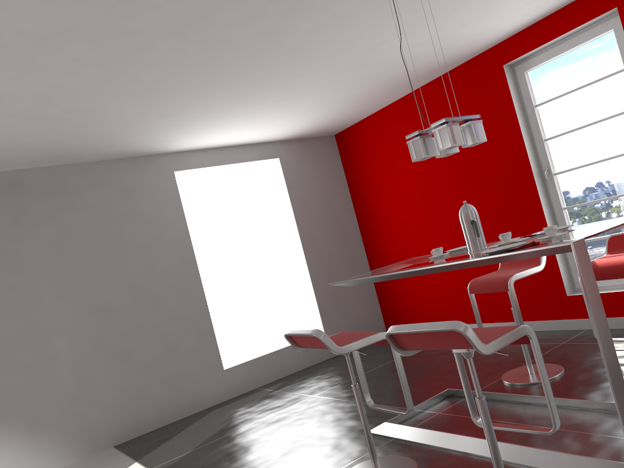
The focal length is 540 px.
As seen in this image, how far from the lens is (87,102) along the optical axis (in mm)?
3674

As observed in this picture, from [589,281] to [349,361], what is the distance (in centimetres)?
124

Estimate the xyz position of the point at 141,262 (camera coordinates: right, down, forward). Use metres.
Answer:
(-1.65, 0.28, 5.25)

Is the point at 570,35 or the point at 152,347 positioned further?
the point at 152,347

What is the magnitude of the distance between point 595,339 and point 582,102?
6.28 ft

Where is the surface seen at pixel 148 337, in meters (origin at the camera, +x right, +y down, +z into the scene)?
(-1.56, 0.99, 5.16)

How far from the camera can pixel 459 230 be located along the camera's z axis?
217 inches

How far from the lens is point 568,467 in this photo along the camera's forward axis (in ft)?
7.81

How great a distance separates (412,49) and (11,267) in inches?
151

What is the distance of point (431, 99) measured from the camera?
18.0 ft

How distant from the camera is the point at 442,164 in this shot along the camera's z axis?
5538 millimetres

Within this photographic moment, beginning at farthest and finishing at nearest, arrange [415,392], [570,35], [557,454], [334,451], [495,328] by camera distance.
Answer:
[570,35]
[415,392]
[334,451]
[557,454]
[495,328]

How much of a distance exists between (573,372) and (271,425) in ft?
7.30

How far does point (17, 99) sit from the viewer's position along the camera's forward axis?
11.0ft

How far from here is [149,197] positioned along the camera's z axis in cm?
540

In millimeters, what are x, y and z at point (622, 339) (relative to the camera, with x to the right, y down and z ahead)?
(1770, 603, 3081)

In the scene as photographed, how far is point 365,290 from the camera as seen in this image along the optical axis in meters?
6.68

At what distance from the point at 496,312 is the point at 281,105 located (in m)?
2.91

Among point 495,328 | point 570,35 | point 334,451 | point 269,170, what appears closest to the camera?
point 495,328

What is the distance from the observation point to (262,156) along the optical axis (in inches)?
244

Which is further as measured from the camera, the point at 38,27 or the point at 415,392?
the point at 415,392

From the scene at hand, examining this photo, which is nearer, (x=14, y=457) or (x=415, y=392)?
(x=415, y=392)

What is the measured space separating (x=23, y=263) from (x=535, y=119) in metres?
4.64
